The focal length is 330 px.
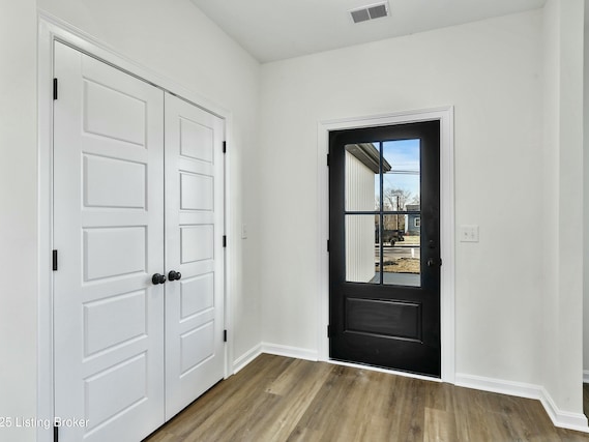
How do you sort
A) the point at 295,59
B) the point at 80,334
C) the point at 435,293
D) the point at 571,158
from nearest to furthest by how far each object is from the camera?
the point at 80,334 → the point at 571,158 → the point at 435,293 → the point at 295,59

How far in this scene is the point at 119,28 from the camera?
1.77 metres

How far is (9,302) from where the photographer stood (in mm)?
1306

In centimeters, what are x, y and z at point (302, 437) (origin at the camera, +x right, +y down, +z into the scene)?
(5, 127, 191)

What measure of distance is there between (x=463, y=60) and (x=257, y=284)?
257cm

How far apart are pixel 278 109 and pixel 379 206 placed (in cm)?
134

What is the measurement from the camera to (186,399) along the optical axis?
88.2 inches

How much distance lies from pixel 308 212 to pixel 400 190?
830mm

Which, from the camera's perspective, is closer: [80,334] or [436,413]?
[80,334]

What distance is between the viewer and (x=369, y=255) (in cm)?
282

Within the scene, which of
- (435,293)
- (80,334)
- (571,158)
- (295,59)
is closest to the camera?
(80,334)

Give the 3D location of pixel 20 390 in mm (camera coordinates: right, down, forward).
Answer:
(-1094, 679, 1339)

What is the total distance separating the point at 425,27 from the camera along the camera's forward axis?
2.52 meters

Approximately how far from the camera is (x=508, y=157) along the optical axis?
2347 mm

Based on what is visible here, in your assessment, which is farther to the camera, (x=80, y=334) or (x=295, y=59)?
(x=295, y=59)

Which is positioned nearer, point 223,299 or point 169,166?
point 169,166

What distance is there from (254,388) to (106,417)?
105cm

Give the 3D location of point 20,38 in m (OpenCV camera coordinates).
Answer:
(-1.08, -0.72, 1.32)

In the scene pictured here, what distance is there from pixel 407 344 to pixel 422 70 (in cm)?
224

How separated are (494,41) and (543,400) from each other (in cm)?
259

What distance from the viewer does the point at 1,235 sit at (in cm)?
128

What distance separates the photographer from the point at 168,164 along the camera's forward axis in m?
2.10

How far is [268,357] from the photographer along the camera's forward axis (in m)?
3.05
